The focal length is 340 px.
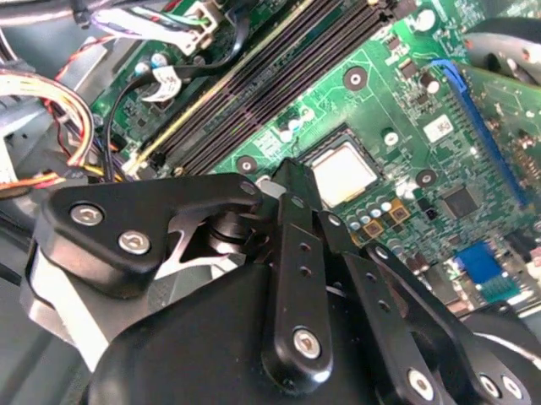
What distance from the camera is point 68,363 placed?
0.210 metres

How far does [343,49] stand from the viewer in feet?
0.517

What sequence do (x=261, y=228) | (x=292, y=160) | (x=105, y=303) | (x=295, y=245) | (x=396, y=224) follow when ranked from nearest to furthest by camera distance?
1. (x=105, y=303)
2. (x=295, y=245)
3. (x=261, y=228)
4. (x=292, y=160)
5. (x=396, y=224)

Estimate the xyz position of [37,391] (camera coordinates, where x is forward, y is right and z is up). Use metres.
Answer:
(0.190, -0.133, -0.110)

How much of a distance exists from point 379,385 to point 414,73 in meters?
0.150

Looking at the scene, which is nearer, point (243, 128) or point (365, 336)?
point (365, 336)

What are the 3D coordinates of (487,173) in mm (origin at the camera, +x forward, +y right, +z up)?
(197, 130, 16)

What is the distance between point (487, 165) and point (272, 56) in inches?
5.51

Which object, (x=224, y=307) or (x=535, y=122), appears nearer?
(x=224, y=307)

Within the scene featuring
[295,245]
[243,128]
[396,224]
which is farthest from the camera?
[396,224]

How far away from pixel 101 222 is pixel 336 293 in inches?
2.42

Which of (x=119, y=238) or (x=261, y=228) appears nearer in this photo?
(x=119, y=238)

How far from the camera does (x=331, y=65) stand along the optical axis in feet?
0.527

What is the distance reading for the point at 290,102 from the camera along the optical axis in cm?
17.1

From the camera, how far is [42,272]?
0.073m

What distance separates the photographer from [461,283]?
23.4cm

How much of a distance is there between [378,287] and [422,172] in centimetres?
12.9

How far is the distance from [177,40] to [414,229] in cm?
18.0

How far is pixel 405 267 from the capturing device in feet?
0.388

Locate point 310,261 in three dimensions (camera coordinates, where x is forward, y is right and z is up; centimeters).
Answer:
(8.8, 1.1, -1.6)

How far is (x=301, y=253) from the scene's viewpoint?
3.51 inches

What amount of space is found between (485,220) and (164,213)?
21.3 cm

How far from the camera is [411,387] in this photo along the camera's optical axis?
0.210ft
